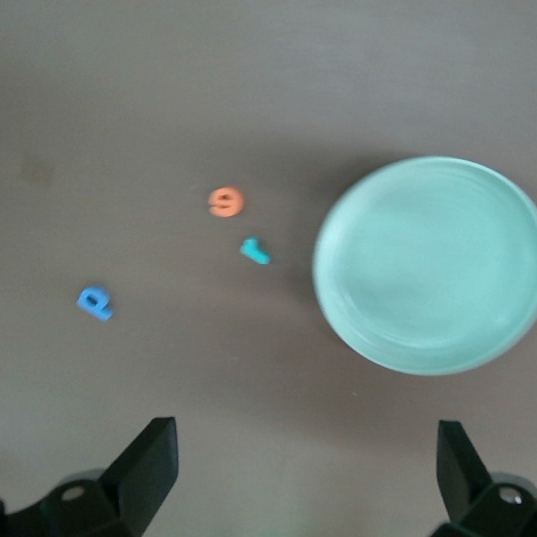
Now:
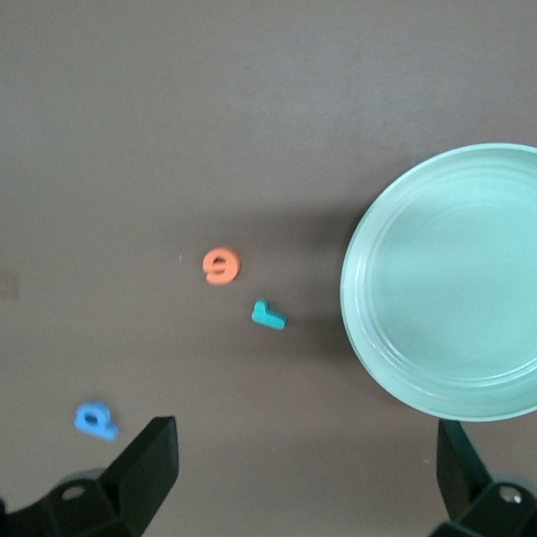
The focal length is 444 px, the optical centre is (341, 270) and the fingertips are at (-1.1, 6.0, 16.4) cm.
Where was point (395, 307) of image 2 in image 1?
[359, 269]
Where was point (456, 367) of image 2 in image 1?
[395, 326]
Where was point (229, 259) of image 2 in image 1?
[234, 199]
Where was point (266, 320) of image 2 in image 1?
[253, 254]
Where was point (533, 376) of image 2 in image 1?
[451, 346]
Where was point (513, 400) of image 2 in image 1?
[432, 361]
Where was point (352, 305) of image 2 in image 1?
[324, 260]
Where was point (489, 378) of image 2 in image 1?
[418, 340]
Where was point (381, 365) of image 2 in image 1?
[335, 311]
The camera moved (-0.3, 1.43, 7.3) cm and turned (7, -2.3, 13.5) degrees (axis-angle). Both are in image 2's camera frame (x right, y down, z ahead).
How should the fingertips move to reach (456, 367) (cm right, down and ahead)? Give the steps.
Match in image 1: (395, 326)
Lens distortion: small
Corrected for the turn = (395, 326) rotated by (-7, 2.3, -13.5) degrees = (433, 365)
Parallax in x = 433 - 456 = -23 px
Pixels from centre = 433 - 341 = 92 px
Depth = (focal length · move right - pixels from centre · move ahead) / parallax = (444 · (-0.3) - 92 · 7.3) / (-23) = (-133.2 - 671.6) / (-23) = -804.8 / (-23) = 35.0 cm
Right of the camera = (x - centre x) · depth / focal length = (456 - 341) · 35.0 / 444 = 9.1 cm
Down from the camera = (y - centre y) · depth / focal length = (367 - 270) · 35.0 / 444 = 7.6 cm
From the fingertips = (right, down, depth) - fingertips = (9.1, 7.6, 35.0) - (-1.1, 6.0, 16.4) = (10.2, 1.6, 18.6) cm
Between the fingers? no
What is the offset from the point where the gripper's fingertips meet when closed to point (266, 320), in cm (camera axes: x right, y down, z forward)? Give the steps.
Match in image 1: (253, 254)
Lens distortion: small
Corrected for the turn = (253, 254) rotated by (-7, 2.3, -13.5) degrees = (276, 327)
Parallax in x = 276 - 266 = 10 px
Pixels from centre = 276 - 341 = -65 px
Depth = (focal length · move right - pixels from centre · move ahead) / parallax = (444 · (-0.3) - (-65) · 7.3) / 10 = (-133.2 - (-474.5)) / 10 = 341.3 / 10 = 34.1 cm
Right of the camera = (x - centre x) · depth / focal length = (266 - 341) · 34.1 / 444 = -5.8 cm
Down from the camera = (y - centre y) · depth / focal length = (320 - 270) · 34.1 / 444 = 3.8 cm
From the fingertips = (right, down, depth) - fingertips = (-5.8, 3.8, 34.1) - (-1.1, 6.0, 16.4) = (-4.7, -2.2, 17.7) cm
Between the fingers? no
